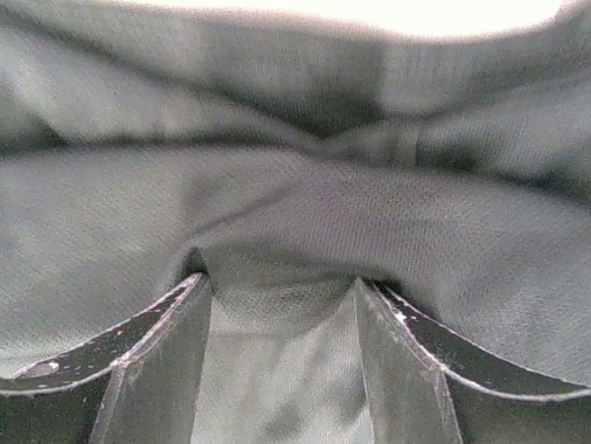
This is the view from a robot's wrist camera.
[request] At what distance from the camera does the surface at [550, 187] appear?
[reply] That's 5.5 in.
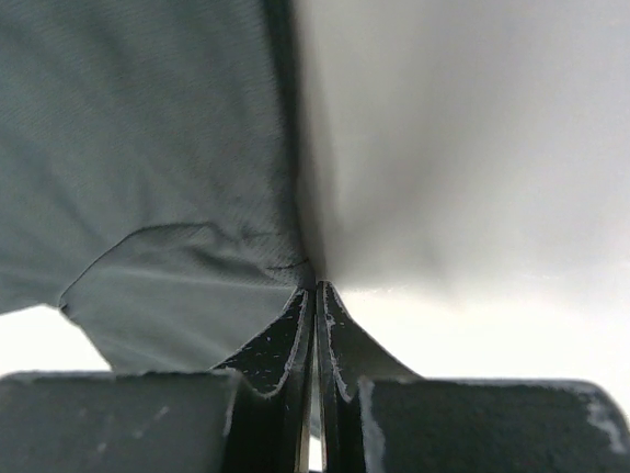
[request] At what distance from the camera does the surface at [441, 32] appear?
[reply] That's 3.5 in.
